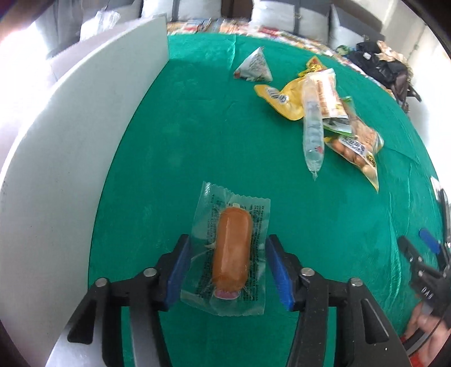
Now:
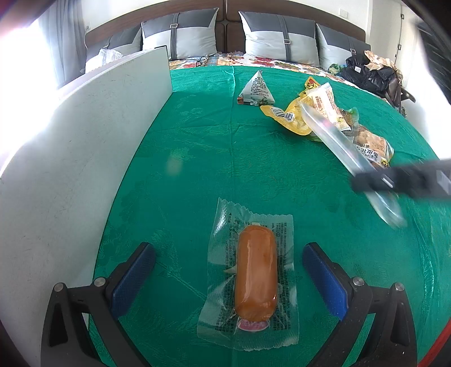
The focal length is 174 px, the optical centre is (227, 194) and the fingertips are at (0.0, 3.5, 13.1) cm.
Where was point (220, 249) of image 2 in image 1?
[202, 226]
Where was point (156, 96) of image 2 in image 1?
[152, 65]
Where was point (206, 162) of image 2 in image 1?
[196, 139]
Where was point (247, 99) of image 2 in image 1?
[244, 74]
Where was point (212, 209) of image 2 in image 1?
[197, 188]
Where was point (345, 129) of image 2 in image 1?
[341, 116]
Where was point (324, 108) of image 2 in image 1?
[323, 92]
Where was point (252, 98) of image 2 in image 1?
[250, 73]
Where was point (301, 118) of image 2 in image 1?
[295, 101]
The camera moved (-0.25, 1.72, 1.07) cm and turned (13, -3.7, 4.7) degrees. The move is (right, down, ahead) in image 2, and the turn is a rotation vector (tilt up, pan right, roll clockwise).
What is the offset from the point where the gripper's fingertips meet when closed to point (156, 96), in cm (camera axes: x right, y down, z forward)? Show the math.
In image 1: (152, 65)
Lens distortion: too large to triangulate
Estimated depth ≈ 21.4 cm
Right of the camera ≈ -10.7 cm
Down from the camera ≈ -14.5 cm
Offset = (right, down, depth) − fingertips = (-10.7, -14.5, 21.4) − (0.0, 3.5, 13.1) = (-10.7, -18.0, 8.3) cm
Between the fingers? no
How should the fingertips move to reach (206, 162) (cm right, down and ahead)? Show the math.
In image 1: (196, 139)
Lens distortion: too large to triangulate
Estimated depth ≈ 16.5 cm
Right of the camera = (x − centre x) × depth ÷ focal length = (206 − 227) × 16.5 ÷ 174 = -2.0 cm
Down from the camera = (y − centre y) × depth ÷ focal length = (162 − 194) × 16.5 ÷ 174 = -3.0 cm
Offset = (right, down, depth) − fingertips = (-2.0, -3.0, 16.5) − (0.0, 3.5, 13.1) = (-2.0, -6.5, 3.4) cm
Between the fingers? no
